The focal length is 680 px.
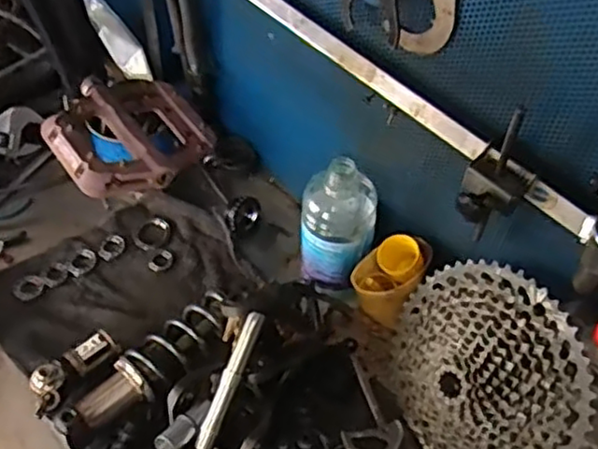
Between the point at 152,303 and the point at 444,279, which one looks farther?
the point at 152,303

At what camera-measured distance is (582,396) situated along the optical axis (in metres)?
0.513

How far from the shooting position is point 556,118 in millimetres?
490

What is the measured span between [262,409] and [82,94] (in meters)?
0.316

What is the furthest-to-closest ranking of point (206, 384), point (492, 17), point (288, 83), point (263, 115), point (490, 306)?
point (263, 115) → point (288, 83) → point (206, 384) → point (490, 306) → point (492, 17)

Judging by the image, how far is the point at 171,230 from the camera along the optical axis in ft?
2.552

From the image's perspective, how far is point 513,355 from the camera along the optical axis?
0.542 metres

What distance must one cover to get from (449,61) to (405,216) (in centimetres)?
17.9

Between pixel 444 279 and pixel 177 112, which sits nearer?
pixel 177 112

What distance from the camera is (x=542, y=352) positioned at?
1.748 ft

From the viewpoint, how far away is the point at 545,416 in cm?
53.0

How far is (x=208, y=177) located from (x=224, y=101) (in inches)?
3.66

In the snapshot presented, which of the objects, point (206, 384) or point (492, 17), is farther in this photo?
point (206, 384)

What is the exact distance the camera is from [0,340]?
68.3 centimetres

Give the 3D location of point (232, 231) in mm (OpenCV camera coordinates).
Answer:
(-75, 8, 766)

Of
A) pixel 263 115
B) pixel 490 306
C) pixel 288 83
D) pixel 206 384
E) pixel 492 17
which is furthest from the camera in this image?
pixel 263 115

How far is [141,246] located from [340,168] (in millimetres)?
268

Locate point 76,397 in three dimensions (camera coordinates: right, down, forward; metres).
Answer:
(-0.204, 0.157, 0.623)

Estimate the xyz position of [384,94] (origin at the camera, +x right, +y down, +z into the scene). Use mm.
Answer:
(72, -109, 566)

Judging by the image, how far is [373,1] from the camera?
542 mm

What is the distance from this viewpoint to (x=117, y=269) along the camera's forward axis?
2.464ft

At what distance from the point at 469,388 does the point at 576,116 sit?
22.8 centimetres

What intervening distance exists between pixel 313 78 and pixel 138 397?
1.124 ft
